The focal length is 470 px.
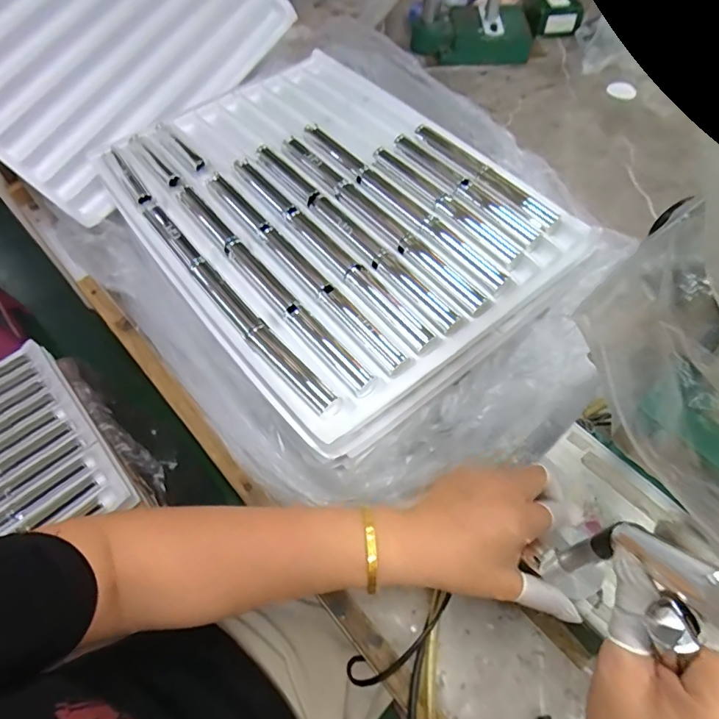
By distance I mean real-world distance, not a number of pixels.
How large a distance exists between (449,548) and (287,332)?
201 mm

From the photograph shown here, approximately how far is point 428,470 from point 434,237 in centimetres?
20.6

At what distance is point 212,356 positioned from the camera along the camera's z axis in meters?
0.465

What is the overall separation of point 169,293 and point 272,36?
439 mm

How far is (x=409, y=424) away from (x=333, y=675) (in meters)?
0.267

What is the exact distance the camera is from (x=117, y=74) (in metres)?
0.590

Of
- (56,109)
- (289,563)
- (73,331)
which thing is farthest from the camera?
(73,331)

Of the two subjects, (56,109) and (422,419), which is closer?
(422,419)

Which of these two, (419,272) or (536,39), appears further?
(536,39)

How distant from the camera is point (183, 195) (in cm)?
45.5

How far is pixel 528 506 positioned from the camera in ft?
1.037

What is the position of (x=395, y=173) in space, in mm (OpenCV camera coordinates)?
(37, -187, 473)

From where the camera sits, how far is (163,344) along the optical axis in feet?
1.617

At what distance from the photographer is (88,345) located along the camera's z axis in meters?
1.491

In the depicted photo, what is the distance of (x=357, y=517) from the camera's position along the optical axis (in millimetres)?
328

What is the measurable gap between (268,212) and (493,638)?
1.332 feet

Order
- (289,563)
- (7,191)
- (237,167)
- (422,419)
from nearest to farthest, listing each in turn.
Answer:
1. (289,563)
2. (422,419)
3. (237,167)
4. (7,191)

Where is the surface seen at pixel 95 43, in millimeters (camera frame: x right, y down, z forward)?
(-327, -392, 585)

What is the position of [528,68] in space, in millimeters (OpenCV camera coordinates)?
(292, -501, 812)

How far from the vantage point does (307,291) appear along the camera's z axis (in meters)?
0.391

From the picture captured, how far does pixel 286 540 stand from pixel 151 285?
35.9 centimetres

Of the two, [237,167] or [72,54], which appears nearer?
[237,167]

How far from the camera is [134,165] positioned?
1.598 feet
